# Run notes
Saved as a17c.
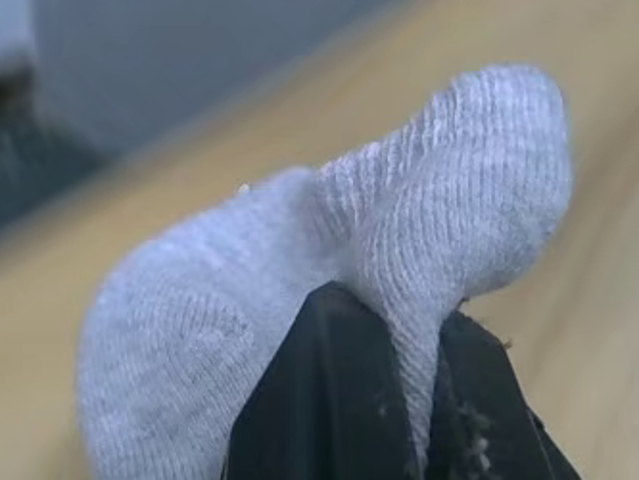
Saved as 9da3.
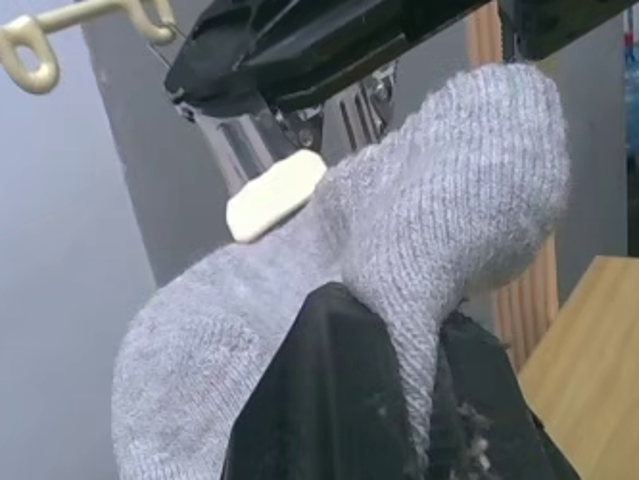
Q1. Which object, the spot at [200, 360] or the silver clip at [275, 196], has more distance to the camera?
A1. The silver clip at [275, 196]

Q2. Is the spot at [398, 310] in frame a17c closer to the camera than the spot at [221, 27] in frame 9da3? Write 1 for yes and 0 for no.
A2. 1

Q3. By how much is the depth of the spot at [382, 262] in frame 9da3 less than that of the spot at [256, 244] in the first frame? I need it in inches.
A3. 1.0 in

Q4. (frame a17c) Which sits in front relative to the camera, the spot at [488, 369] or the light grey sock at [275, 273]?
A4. The spot at [488, 369]

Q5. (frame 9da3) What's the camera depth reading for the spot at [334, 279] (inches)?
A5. 4.0 in

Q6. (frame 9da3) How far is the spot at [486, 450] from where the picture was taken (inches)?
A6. 2.5 in

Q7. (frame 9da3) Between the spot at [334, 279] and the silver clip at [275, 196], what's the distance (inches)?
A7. 1.3 in

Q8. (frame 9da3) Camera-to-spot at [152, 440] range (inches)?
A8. 4.3 in

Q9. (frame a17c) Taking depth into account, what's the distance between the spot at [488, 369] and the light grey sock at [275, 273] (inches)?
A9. 1.5 in

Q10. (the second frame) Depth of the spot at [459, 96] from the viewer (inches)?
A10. 3.7 in

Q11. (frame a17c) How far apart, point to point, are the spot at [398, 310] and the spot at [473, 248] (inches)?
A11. 0.4 in

